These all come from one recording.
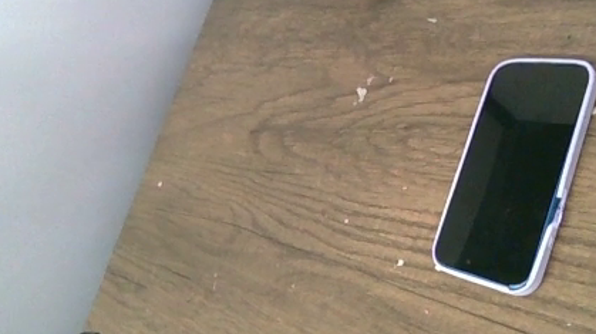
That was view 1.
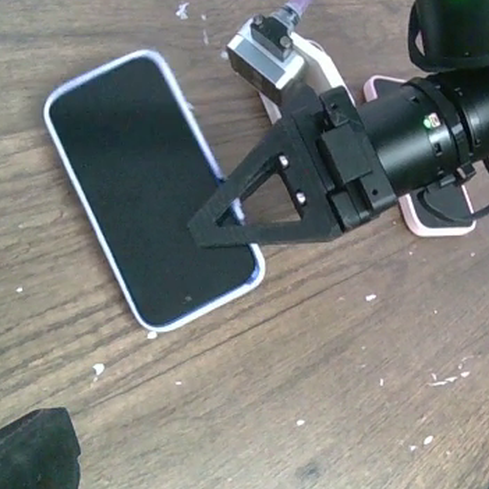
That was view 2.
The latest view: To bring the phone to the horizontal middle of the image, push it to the right.
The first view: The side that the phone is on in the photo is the right.
